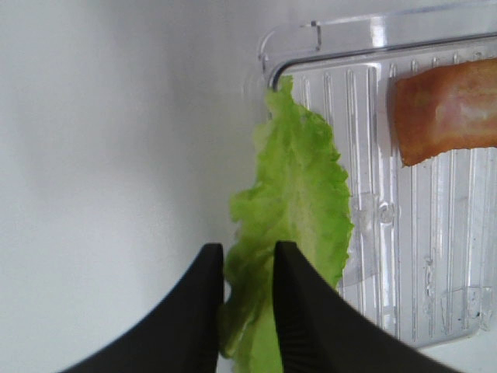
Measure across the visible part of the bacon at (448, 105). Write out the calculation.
True size ≈ 4.2 cm
Edge pixels: (439, 66), (458, 148)
Size in the image = √((458 − 439)² + (148 − 66)²) = 84 px
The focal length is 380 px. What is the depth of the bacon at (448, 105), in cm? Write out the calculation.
Depth = focal length × true size / size in the image = 380 × 4.2 / 84 = 19.0 cm
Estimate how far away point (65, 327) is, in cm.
19.0
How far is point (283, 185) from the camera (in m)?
0.119
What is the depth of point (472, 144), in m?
0.196
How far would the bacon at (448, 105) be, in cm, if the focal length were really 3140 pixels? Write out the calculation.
Depth = focal length × true size / size in the image = 3140 × 4.2 / 84 = 157.0 cm
